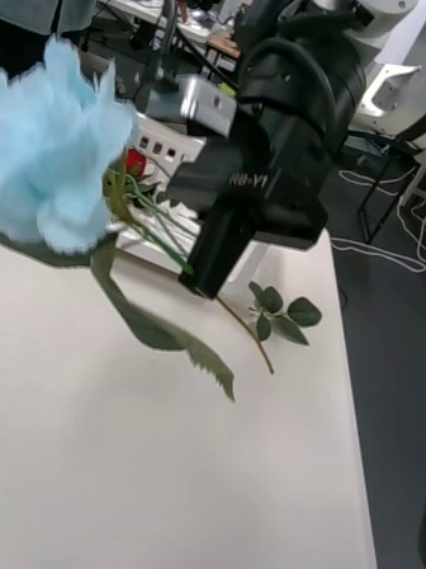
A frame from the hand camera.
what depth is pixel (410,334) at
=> It's about 2.43 metres away.
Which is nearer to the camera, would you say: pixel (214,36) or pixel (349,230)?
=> Going with pixel (214,36).
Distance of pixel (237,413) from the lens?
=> Looks like 0.54 metres.
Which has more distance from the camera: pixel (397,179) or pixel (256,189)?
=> I think pixel (397,179).
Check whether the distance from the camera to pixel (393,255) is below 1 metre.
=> nope
